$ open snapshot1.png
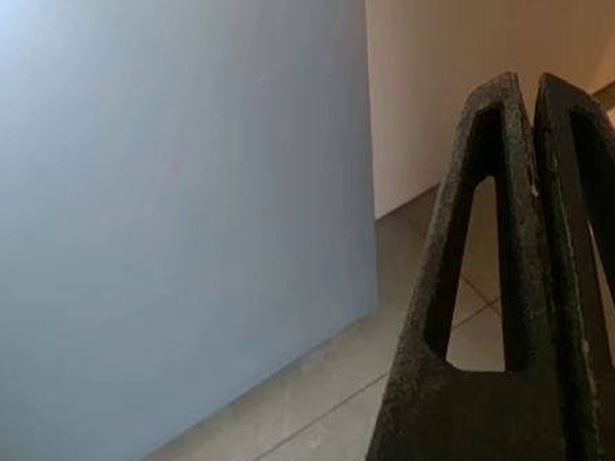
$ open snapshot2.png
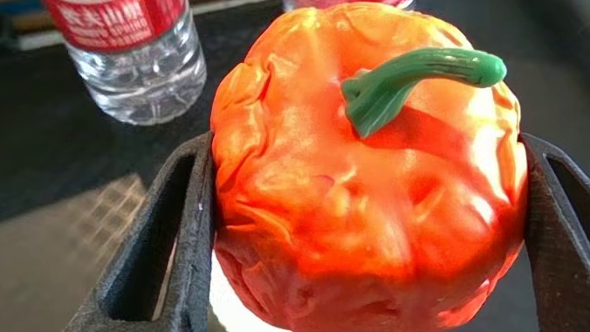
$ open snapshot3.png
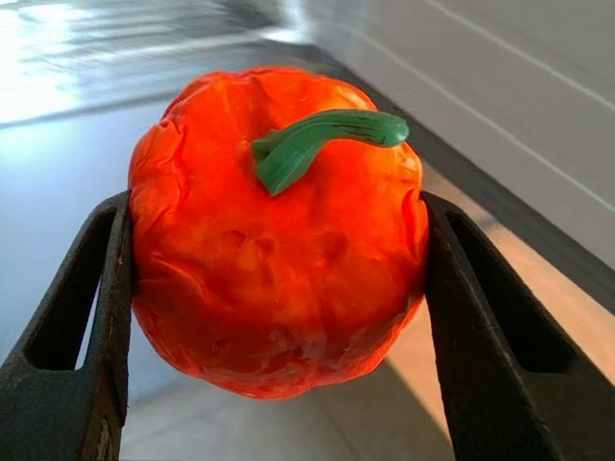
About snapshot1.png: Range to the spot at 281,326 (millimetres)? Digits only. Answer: 1100
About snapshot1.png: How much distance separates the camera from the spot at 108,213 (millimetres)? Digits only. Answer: 830
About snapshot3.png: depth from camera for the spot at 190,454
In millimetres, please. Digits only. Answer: 1006
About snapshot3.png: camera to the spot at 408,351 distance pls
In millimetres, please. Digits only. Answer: 1243
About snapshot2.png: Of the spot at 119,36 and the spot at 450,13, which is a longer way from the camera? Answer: spot at 450,13
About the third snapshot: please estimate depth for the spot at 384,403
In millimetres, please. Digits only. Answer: 1153
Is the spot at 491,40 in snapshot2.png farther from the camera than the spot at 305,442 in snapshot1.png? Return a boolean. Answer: false
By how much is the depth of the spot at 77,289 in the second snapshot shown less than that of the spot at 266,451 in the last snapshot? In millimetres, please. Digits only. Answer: 757
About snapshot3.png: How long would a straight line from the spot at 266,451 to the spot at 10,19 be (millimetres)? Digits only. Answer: 873
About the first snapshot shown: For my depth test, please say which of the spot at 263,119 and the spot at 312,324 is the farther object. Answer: spot at 312,324
